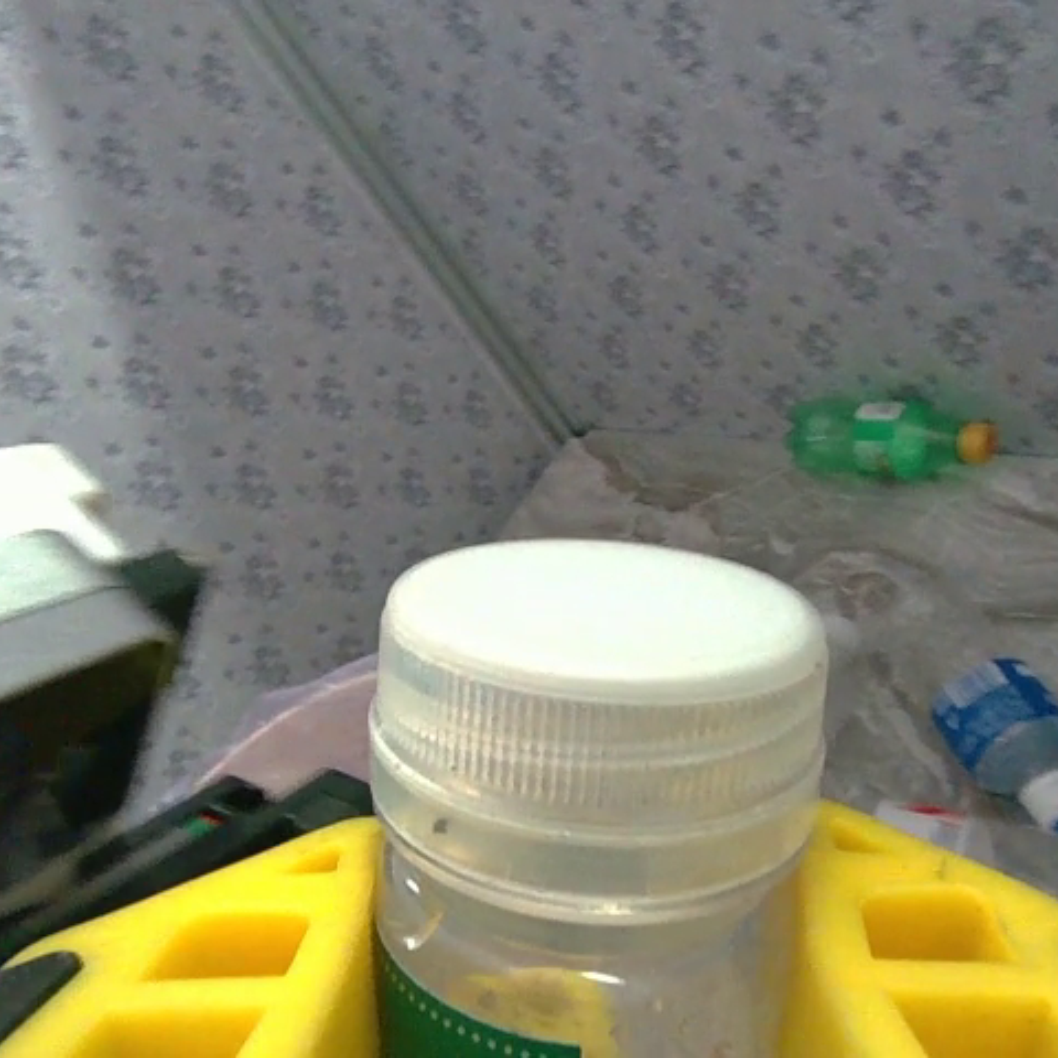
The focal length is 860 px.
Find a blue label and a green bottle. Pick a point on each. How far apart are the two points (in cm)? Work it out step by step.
Blue label: at (995, 695), depth ≈ 47.0 cm
Green bottle: at (882, 439), depth ≈ 65.6 cm
Offset across the image ≈ 16.0 cm
Depth offset = 65.6 - 47.0 = 18.6 cm
Total distance = √(offset across the image² + depth offset²) = √(16.0² + 18.6²) = 24.5 cm
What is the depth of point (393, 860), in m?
0.071
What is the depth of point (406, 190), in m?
0.839
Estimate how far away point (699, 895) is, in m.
0.064
